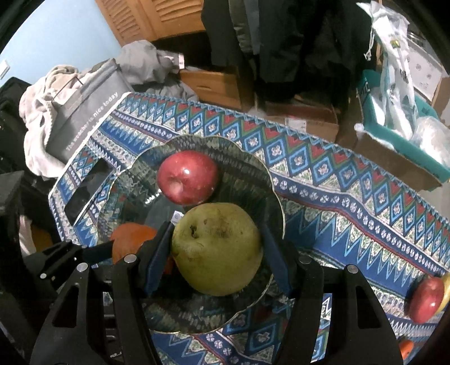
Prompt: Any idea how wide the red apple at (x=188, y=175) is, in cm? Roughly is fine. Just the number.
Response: 7

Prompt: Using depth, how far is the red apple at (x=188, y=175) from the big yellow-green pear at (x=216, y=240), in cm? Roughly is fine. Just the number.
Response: 11

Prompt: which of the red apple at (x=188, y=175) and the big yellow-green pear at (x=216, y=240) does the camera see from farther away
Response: red apple

